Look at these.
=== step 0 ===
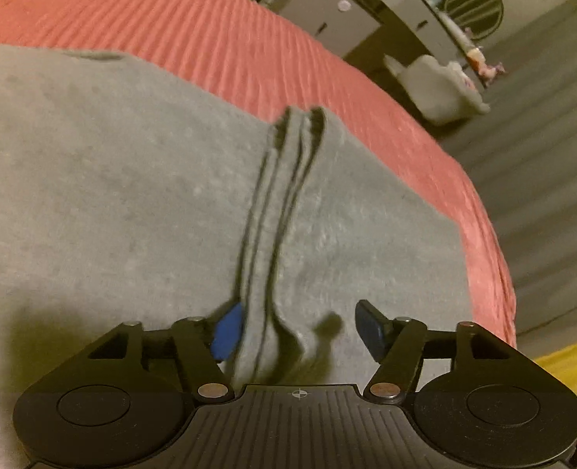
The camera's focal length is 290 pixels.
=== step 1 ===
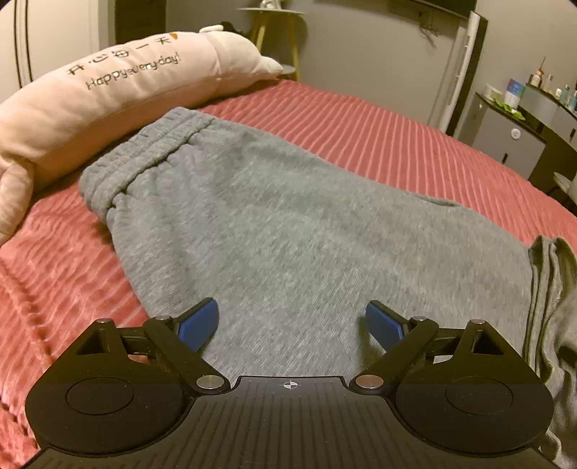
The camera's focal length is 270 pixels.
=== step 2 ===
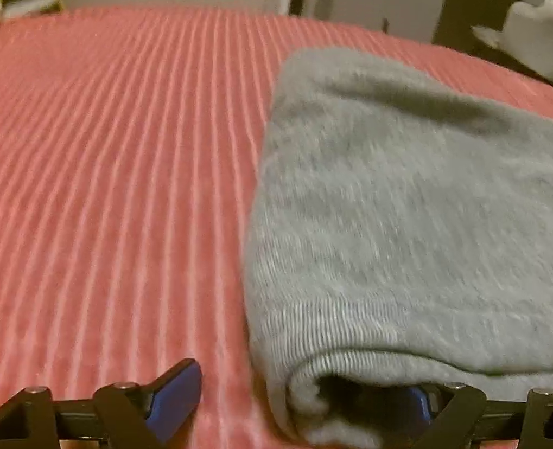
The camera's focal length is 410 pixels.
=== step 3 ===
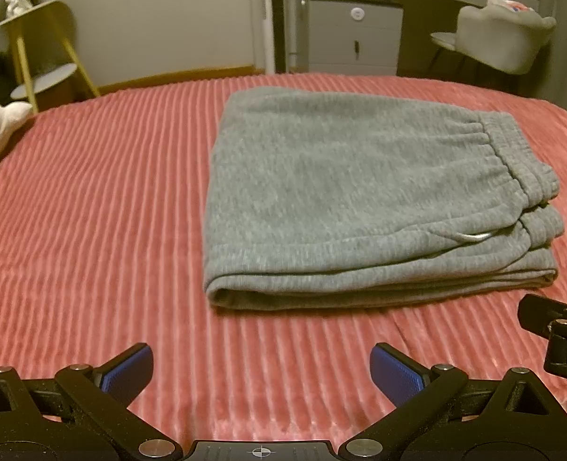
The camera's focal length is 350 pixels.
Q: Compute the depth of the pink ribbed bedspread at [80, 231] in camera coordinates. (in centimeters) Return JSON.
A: {"answer_cm": 32.8}
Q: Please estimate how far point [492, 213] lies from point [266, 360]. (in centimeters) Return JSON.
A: {"answer_cm": 22.6}
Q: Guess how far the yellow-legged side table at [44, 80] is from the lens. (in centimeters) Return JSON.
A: {"answer_cm": 142.0}
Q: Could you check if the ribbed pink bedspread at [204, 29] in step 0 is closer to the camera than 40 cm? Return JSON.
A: {"answer": true}
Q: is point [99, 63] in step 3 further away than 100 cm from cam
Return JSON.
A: {"answer": true}
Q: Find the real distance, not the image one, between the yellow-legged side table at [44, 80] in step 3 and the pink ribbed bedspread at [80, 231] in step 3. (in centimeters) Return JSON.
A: {"answer_cm": 171.5}
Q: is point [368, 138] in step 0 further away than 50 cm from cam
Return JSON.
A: {"answer": false}
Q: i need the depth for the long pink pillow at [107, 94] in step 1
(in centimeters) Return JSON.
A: {"answer_cm": 21.9}
